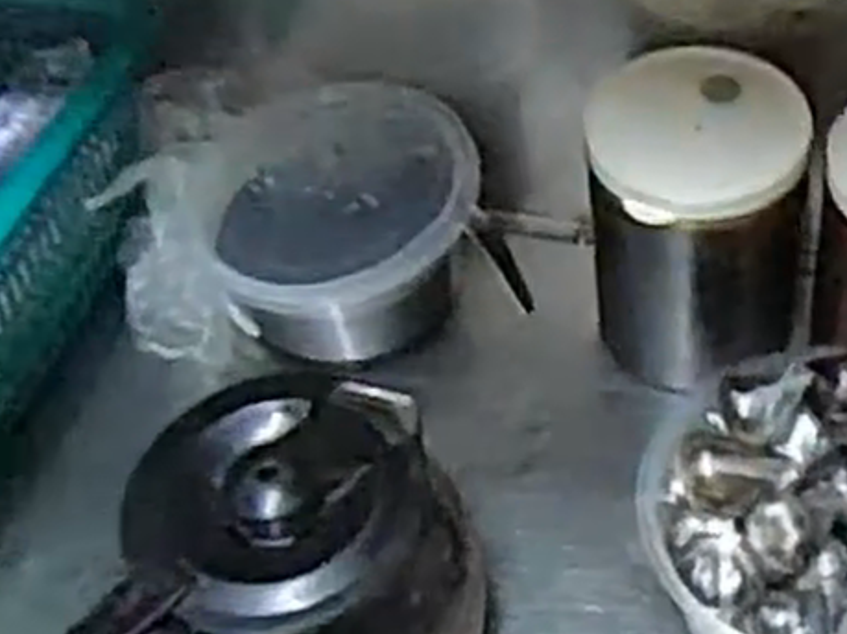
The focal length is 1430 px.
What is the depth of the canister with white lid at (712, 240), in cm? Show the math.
Endpoints: (688, 45), (688, 390)
Actual span ≈ 16.5 cm
Span in pixels = 390 − 45 = 345 px
Distance = focal length × actual span ÷ span in pixels = 1430 × 16.5 ÷ 345 = 68.4 cm
